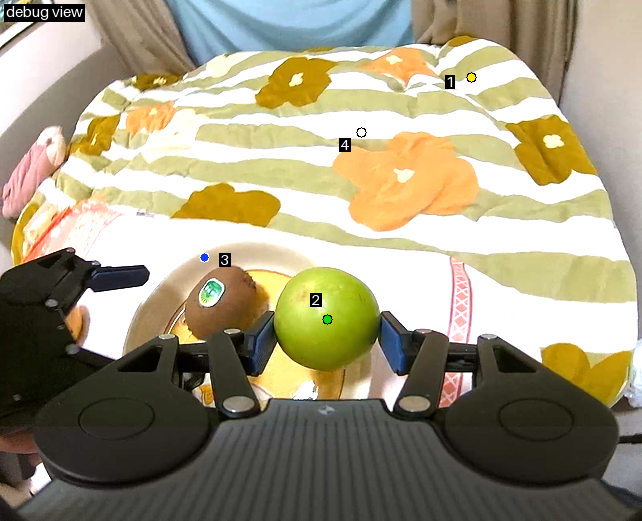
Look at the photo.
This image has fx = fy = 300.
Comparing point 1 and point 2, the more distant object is point 1.
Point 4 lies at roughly 62 centimetres from the camera.
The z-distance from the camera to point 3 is 24 centimetres.
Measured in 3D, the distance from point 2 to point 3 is 17 centimetres.
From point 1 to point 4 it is 42 centimetres.
